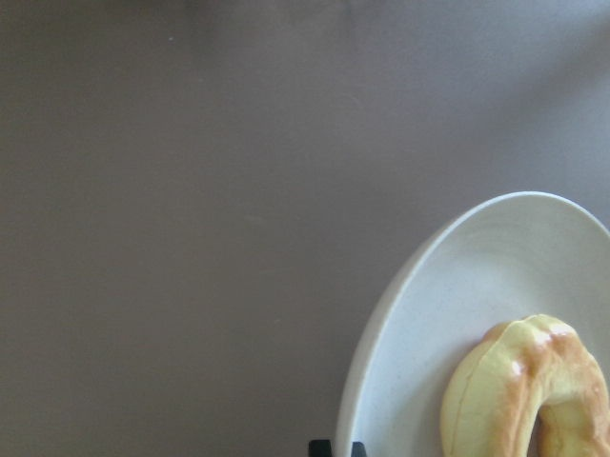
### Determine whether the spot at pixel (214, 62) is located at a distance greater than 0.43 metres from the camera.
no

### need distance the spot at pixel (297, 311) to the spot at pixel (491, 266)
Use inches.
I get 3.5 inches.

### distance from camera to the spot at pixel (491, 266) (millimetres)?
The camera is 195 millimetres from the spot at pixel (491, 266).

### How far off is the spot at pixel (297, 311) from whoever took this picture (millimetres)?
About 211 millimetres from the camera.

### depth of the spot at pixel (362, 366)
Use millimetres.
About 151 millimetres.

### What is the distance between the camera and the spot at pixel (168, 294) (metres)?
It's about 0.194 metres away.

